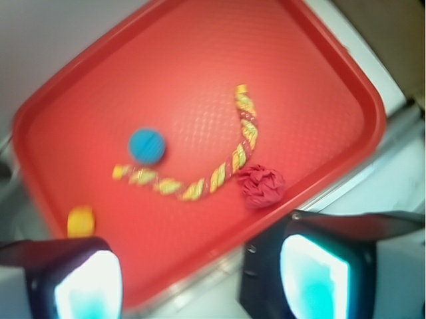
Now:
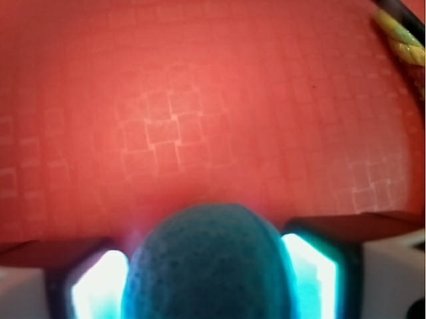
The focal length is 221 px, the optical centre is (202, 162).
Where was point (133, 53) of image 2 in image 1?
[155, 86]
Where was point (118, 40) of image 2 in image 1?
[152, 81]
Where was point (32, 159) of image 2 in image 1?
[124, 105]
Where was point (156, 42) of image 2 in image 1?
[161, 84]
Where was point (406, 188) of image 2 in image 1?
[223, 148]
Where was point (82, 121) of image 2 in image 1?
[138, 99]
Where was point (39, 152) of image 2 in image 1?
[126, 104]
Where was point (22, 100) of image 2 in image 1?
[126, 90]
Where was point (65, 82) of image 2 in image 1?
[137, 89]
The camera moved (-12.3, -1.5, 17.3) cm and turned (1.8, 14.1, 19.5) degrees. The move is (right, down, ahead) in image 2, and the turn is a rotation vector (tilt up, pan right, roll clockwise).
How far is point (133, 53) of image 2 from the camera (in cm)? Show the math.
Same point in image 1: (155, 86)
Lens distortion: small
Without the rotation = (155, 86) rotated by (-1.8, -14.1, -19.5) degrees = (71, 118)
Shift in y = 118 - 53 = 65 px
Pixels from centre = 118 - 162 = -44 px
Depth = (focal length * move down - pixels from centre * move ahead) / shift = (221 * (-1.5) - (-44) * 17.3) / 65 = (-331.5 - (-761.2)) / 65 = 429.7 / 65 = 6.6 cm
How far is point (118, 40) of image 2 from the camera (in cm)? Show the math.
Same point in image 1: (152, 81)
Lens distortion: too large to triangulate
Depth by eye ≈ 6.8 cm
